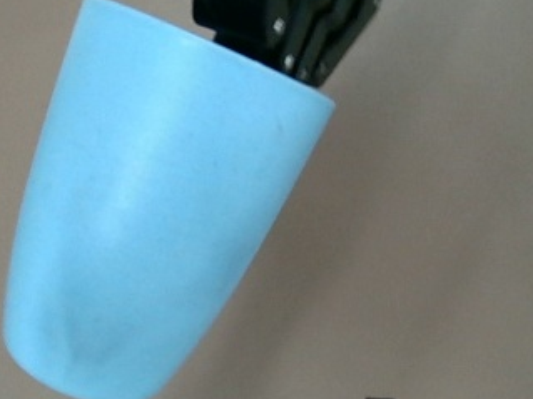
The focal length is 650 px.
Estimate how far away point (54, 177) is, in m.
0.256
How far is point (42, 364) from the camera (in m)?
0.264
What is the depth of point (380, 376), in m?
0.572
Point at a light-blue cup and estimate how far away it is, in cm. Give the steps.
Pixel: (176, 144)
Edge pixels: (60, 389), (213, 44)
Size in the image = √((213 - 60)² + (389 - 44)²) = 377 px
Actual size ≈ 15.1 cm
Distance = focal length × actual size / size in the image = 650 × 15.1 / 377 = 26.0 cm
